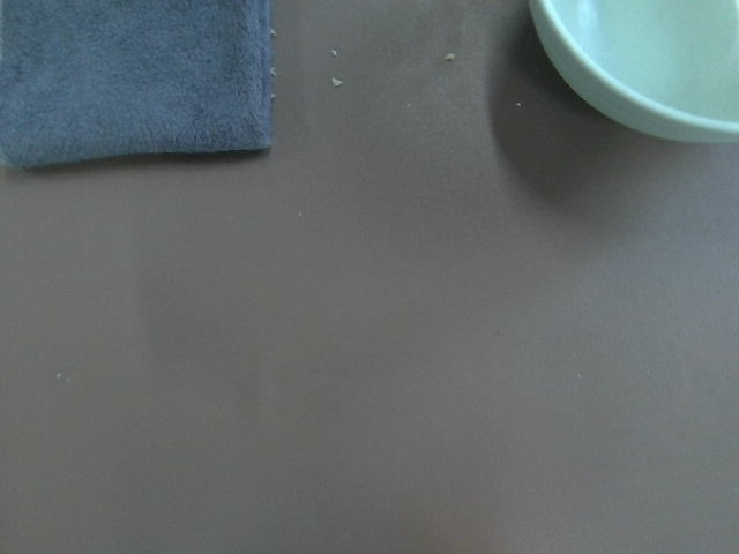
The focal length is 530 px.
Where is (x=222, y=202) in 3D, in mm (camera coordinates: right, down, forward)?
(-65, -32, 233)

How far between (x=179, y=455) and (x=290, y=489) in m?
0.05

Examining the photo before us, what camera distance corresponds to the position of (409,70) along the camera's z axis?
0.756 ft

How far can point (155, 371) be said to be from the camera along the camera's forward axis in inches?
9.06

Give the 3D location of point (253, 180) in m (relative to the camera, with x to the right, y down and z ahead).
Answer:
(-0.051, -0.041, 0.233)

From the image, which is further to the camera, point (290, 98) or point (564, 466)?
point (290, 98)

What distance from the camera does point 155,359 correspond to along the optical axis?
23.1 cm

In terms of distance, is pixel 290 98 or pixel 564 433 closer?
pixel 564 433

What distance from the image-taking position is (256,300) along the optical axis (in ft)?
0.75

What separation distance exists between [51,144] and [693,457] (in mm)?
294

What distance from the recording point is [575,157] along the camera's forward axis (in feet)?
0.73

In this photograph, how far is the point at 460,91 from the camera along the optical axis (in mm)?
228

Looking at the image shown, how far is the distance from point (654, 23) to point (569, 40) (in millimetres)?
82

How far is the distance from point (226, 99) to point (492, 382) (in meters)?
0.16

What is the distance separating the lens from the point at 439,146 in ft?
0.74

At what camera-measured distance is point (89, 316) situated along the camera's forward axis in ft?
0.77

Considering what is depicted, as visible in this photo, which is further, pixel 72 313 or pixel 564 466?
pixel 72 313

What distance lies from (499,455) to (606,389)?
5.0 cm

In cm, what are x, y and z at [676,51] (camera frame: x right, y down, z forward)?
(12.4, -9.1, 21.7)

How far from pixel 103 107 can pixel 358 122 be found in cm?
10.9

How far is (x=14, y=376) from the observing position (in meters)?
0.23
